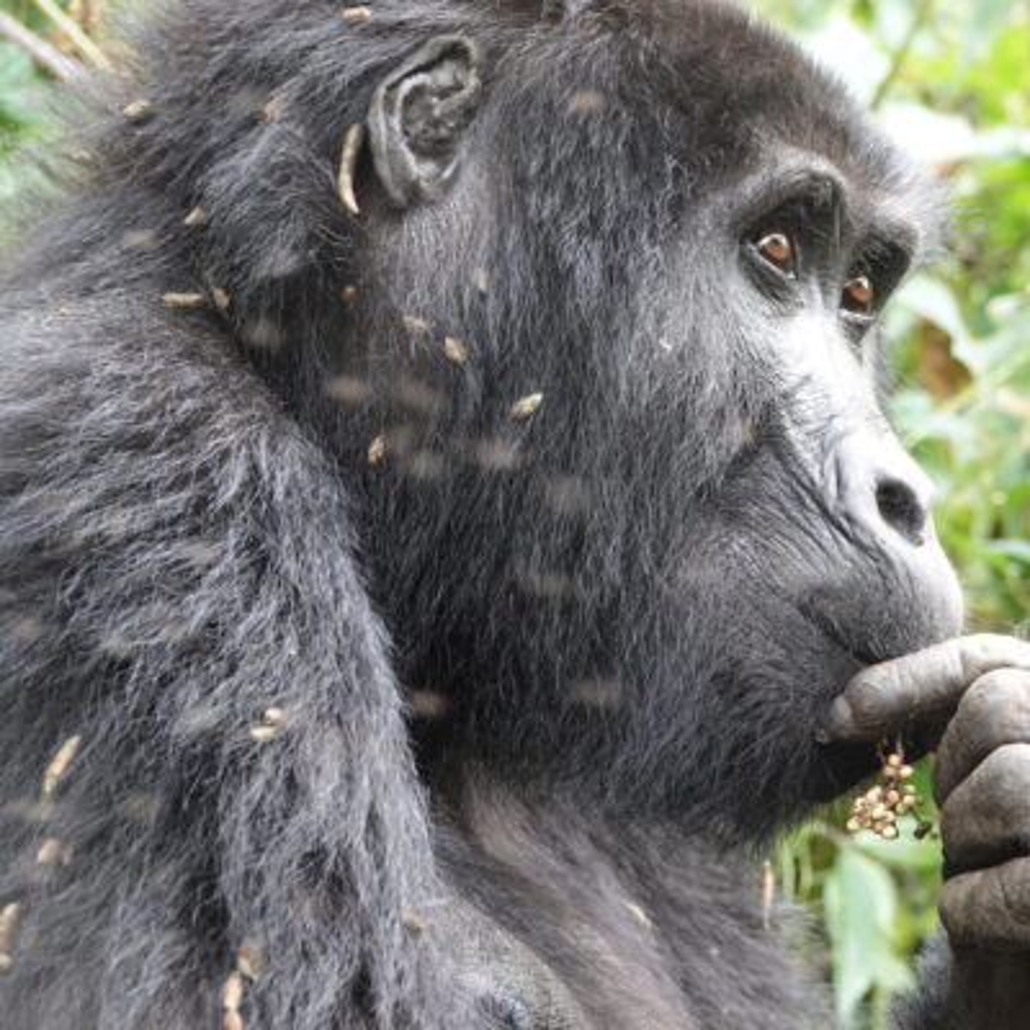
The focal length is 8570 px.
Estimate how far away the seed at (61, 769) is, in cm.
320.0
